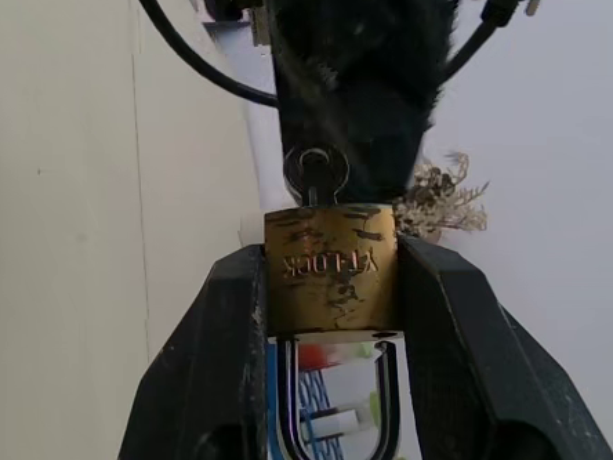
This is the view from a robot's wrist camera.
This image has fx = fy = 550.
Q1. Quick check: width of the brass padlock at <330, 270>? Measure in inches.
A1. 0.9 inches.

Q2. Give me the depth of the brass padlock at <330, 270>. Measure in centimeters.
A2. 9.0 centimeters.

